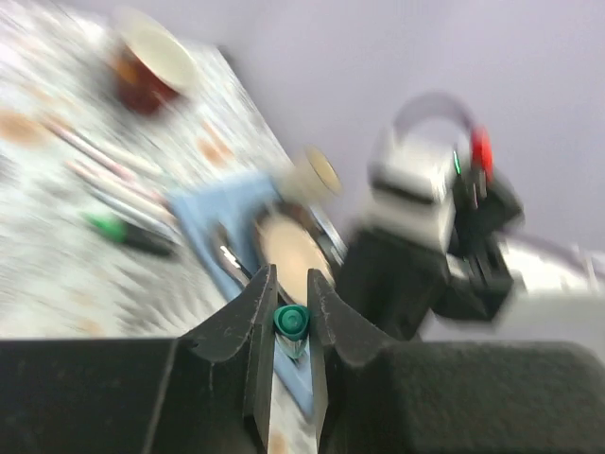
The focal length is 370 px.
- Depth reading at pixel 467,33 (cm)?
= 64.6
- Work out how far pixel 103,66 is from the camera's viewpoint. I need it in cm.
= 47.9
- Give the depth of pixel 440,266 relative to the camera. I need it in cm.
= 22.0
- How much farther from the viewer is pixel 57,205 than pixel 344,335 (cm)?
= 25.7
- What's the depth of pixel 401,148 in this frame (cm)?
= 20.7
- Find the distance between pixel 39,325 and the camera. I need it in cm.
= 27.8
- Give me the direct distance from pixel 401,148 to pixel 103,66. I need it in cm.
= 44.6
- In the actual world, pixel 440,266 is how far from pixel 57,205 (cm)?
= 33.0
